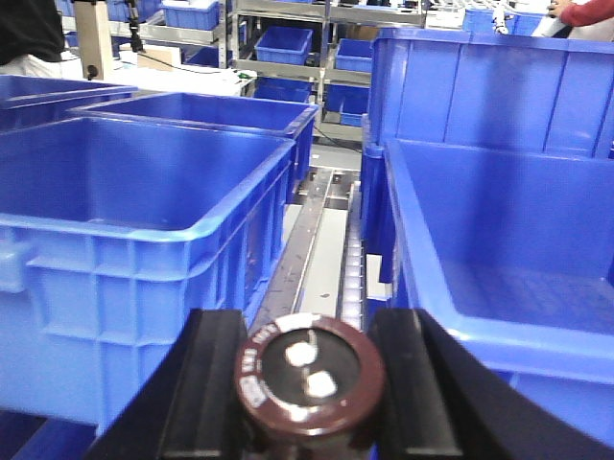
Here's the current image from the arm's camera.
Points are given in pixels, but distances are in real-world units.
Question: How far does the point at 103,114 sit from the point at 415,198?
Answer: 49.0 cm

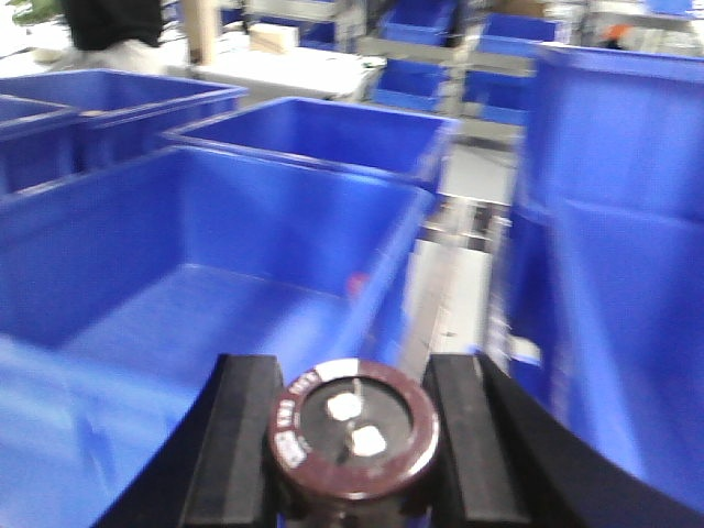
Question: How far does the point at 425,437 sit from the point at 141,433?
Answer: 21.8 cm

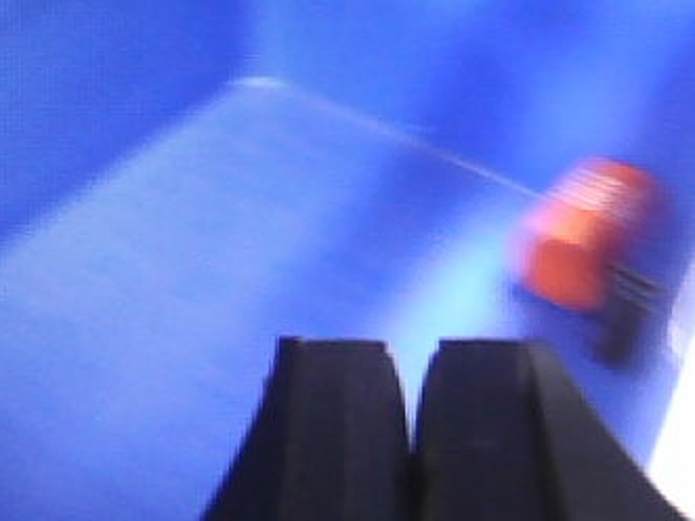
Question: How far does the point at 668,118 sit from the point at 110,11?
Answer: 28.0 cm

